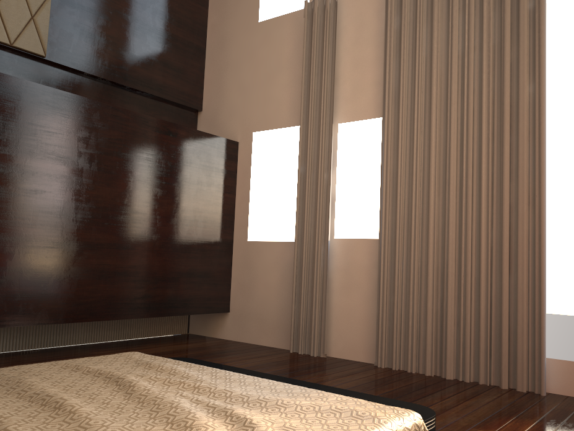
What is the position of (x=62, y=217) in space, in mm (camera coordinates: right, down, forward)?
(-1724, 14, 4254)

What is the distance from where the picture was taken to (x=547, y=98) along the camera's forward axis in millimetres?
4547

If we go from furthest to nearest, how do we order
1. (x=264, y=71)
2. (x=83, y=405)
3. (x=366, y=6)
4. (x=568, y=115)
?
(x=264, y=71) > (x=366, y=6) > (x=568, y=115) > (x=83, y=405)

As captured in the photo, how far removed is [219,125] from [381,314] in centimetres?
280

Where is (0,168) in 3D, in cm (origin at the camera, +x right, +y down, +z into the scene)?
(-201, -33, 389)

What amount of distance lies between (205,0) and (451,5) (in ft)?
10.0

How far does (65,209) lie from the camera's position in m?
4.27

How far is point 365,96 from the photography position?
4.91 metres

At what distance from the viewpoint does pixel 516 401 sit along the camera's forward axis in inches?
137

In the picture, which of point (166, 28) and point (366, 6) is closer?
point (366, 6)

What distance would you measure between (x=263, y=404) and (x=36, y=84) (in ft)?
11.1

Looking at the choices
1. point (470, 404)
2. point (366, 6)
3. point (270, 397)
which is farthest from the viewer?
point (366, 6)

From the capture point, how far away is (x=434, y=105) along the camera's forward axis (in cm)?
438

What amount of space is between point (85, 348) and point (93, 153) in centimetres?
170

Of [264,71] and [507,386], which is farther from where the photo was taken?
[264,71]

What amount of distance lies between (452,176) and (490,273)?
2.57 feet

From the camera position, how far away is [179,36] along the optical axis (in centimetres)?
598

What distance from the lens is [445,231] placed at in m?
4.24

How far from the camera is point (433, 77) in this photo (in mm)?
4400

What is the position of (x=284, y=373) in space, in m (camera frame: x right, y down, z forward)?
(-0.02, 1.17, 4.07)

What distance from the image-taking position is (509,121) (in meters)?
4.01

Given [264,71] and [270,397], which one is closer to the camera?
[270,397]

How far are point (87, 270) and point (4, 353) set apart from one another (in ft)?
3.06
